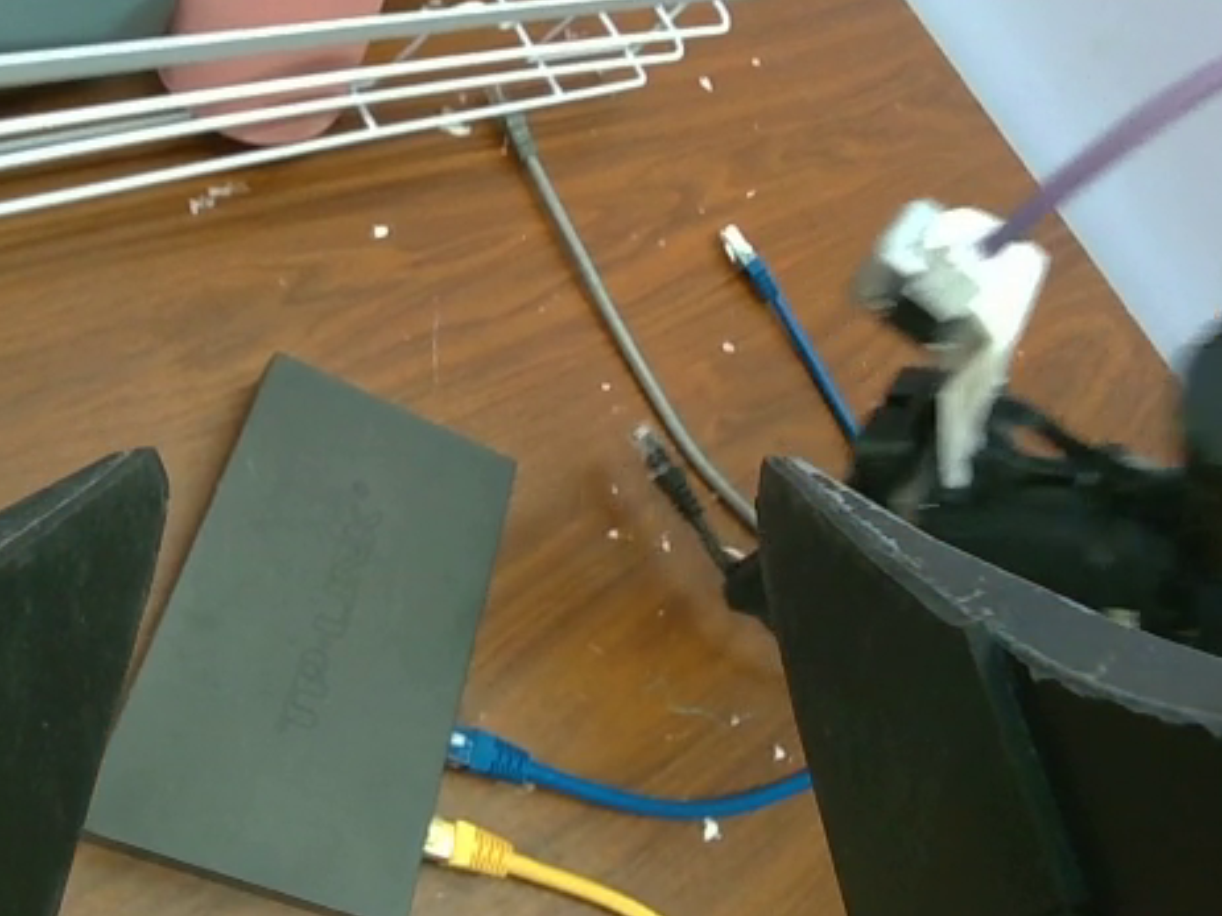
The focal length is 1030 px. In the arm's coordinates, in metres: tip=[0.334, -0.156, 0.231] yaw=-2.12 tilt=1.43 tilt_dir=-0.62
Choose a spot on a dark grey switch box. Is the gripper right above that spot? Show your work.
Dark grey switch box: pixel (275, 748)
Spot straight below the gripper: (191, 723)
Error right in the picture ≈ 0.025 m
Error up in the picture ≈ -0.005 m
Picture right, in the arm's axes = (cos(yaw), sin(yaw)) = (cos(-2.12), sin(-2.12)) = (-0.522, -0.853)
Picture up, in the arm's axes = (-sin(yaw), cos(yaw)) = (0.853, -0.522)
Move = error right * picture right + error up * picture up = 0.025 * (-0.522, -0.853) + (-0.005) * (0.853, -0.522) = (-0.017, -0.019) m
Target = tip + move = (0.334, -0.156) + (-0.017, -0.019) = (0.317, -0.175) m
Length of the move = sqrt((-0.017)^2 + (-0.019)^2) = 0.025 m
Lined up (within 0.02 m)? 0.025 >= 0.02, so no
